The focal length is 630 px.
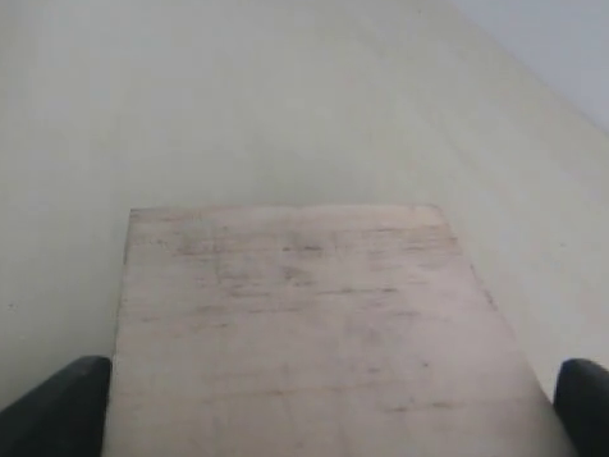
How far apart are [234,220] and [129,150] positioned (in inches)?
7.80

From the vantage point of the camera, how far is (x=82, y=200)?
0.285 m

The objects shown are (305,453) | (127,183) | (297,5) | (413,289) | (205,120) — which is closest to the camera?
(305,453)

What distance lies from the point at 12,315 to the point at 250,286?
14.4cm

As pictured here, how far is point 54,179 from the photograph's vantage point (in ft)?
0.974

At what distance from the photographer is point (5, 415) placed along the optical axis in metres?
0.096

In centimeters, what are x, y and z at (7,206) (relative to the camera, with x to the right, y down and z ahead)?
(-12.8, -0.9, 28.0)

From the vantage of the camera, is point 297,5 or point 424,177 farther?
point 297,5

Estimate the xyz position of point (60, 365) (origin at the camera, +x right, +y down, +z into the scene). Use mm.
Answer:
(-80, 45, 213)

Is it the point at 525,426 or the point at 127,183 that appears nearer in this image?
the point at 525,426

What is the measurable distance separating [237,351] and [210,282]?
0.018m

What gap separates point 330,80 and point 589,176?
16.4 cm

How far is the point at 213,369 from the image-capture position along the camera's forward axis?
106 mm

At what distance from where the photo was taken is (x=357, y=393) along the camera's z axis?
104mm

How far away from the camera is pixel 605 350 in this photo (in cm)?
22.7

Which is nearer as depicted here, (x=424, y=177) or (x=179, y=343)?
(x=179, y=343)

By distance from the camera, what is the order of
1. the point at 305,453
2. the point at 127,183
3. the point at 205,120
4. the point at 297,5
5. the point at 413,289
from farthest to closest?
the point at 297,5
the point at 205,120
the point at 127,183
the point at 413,289
the point at 305,453

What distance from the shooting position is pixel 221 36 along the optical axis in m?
0.443

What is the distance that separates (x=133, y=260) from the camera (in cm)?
12.6

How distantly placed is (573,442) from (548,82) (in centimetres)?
35.6

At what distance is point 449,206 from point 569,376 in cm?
19.3

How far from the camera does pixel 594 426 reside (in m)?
0.095

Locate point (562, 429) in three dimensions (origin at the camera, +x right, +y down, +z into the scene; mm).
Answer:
(42, 32, 101)
